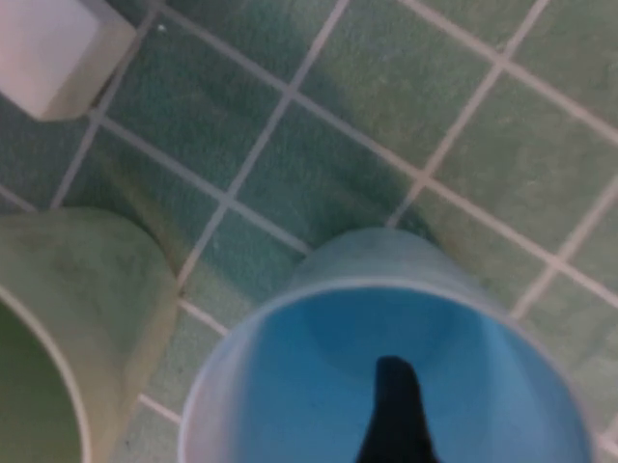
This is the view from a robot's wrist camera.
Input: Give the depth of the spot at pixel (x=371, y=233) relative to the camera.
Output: 175 millimeters.
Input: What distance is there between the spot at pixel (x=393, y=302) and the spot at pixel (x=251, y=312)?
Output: 48 millimeters.
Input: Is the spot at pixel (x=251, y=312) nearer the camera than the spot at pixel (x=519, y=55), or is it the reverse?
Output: The spot at pixel (x=519, y=55).
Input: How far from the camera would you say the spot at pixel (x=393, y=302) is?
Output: 188 millimeters.
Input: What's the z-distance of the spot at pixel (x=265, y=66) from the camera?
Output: 179 millimeters.
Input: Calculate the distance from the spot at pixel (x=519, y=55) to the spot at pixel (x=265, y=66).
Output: 75 millimeters.
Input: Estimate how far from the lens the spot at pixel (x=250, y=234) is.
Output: 192 millimeters.
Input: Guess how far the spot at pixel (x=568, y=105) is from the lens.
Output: 173 millimeters.
